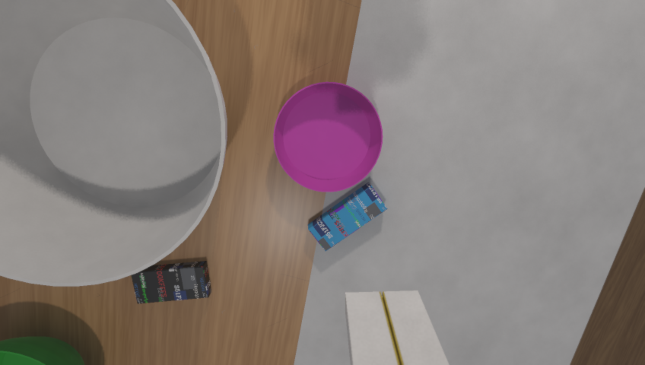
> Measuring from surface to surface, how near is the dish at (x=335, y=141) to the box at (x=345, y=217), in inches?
0.5
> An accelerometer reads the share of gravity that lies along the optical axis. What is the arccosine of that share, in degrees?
14
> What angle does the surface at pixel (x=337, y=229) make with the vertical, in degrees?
90
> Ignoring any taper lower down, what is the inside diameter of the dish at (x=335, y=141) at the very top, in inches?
3.6
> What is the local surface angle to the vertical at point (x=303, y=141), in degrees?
90
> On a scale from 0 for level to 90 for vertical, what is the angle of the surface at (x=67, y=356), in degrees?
62
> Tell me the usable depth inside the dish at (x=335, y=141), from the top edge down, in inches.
0.7
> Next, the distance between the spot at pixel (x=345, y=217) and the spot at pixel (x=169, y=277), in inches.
6.9
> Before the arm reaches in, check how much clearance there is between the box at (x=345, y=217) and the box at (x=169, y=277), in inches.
4.1
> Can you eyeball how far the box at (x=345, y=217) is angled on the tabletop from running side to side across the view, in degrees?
35
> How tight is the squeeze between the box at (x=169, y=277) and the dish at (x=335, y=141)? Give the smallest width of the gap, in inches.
4.8
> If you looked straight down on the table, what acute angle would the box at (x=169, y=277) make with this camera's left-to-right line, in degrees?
3
